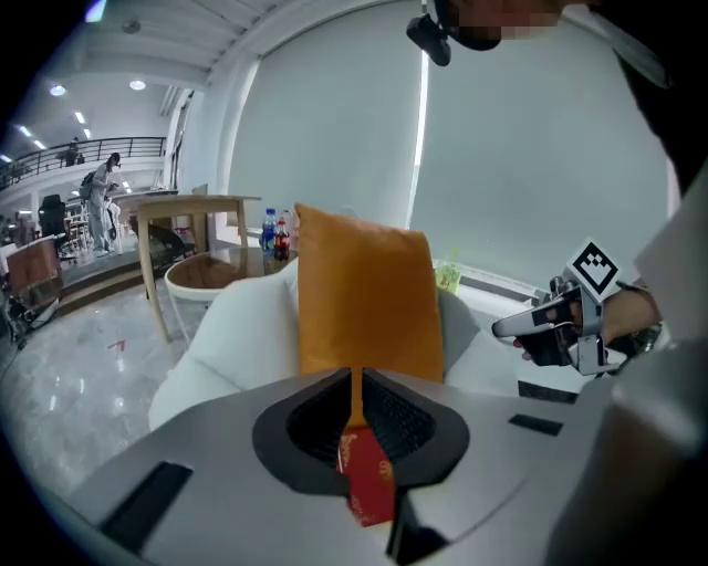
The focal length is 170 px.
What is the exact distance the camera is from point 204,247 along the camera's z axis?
149.6 centimetres

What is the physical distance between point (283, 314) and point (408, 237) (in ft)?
1.186

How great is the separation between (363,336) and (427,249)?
30.9 centimetres

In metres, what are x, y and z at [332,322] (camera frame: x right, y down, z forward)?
(-0.045, 0.066, 0.282)

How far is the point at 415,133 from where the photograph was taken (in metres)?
0.635

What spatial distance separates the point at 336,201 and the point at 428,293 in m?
0.812

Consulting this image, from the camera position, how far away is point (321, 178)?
926mm

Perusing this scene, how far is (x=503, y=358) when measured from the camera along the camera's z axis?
0.401 m

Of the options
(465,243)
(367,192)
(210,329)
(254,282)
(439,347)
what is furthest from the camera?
(367,192)

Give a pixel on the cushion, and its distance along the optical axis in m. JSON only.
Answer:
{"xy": [366, 299], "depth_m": 0.310}

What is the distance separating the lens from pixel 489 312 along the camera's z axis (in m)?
0.603

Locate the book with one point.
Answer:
(371,481)

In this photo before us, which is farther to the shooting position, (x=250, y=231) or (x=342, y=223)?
(x=250, y=231)

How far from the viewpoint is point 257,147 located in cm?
105.1

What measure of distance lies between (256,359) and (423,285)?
1.281 feet

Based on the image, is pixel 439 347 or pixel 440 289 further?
pixel 440 289

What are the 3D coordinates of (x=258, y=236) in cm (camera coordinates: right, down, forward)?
(-95.4, -46.2, 142.4)

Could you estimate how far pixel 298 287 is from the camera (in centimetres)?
31.5

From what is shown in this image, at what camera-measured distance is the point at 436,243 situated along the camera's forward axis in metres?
0.782
